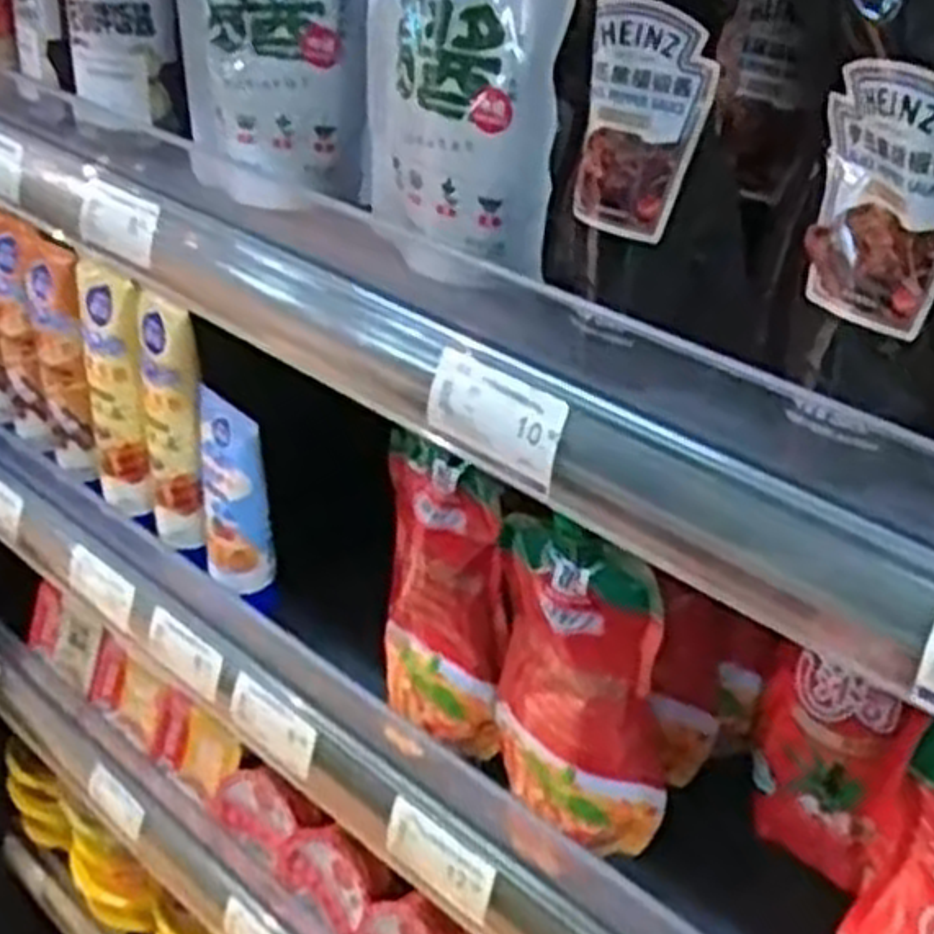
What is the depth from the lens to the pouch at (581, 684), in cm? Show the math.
Opposite edges: (581, 527), (581, 846)
Physical size parallel to the image plane: about 14.0 cm
Size in pixels = 846 - 527 = 319 px
Focal length: about 1170 px
Depth = focal length * physical size / size in pixels = 1170 * 14.0 / 319 = 51.3 cm
